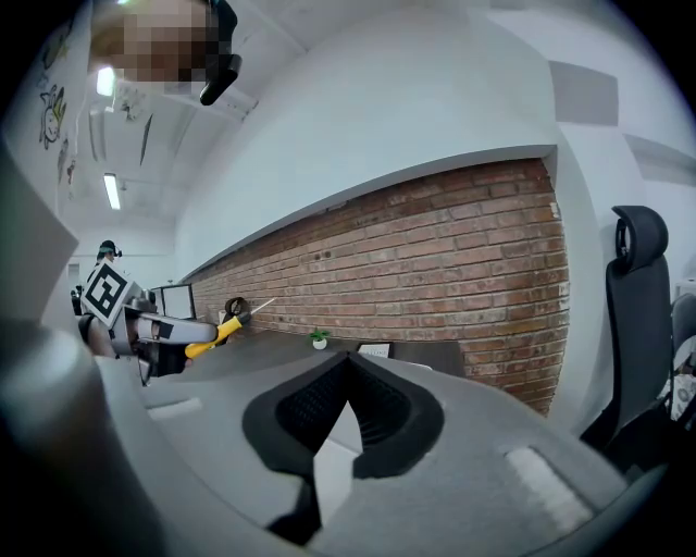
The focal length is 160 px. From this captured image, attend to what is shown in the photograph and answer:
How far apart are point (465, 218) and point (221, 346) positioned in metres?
1.394

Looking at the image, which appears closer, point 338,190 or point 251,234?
point 338,190

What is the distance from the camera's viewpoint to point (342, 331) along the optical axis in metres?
0.811

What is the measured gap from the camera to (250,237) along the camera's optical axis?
100.1 centimetres

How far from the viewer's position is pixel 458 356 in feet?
1.494

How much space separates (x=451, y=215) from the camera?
0.551 m

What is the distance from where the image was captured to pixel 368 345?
664 mm

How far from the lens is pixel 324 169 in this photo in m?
0.650

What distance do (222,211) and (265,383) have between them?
1660 millimetres

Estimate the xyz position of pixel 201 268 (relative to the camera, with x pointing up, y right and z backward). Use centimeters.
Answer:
(7.6, -190.4, -172.4)

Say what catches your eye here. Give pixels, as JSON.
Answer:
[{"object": "screwdriver", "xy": [231, 325]}]

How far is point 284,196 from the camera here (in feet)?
2.555

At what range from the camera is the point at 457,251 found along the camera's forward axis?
0.552 meters

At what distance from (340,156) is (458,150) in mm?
452

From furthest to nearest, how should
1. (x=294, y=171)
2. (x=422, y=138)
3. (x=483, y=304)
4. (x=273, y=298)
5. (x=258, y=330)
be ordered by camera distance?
1. (x=258, y=330)
2. (x=273, y=298)
3. (x=294, y=171)
4. (x=483, y=304)
5. (x=422, y=138)

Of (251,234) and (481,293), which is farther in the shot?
(251,234)

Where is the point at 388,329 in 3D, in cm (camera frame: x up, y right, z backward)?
(-24.3, 17.8, -69.4)

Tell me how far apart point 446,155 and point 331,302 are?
0.793 metres
